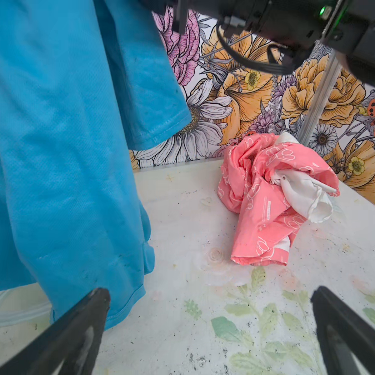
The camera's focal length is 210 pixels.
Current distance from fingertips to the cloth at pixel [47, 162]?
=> about 6.2 inches
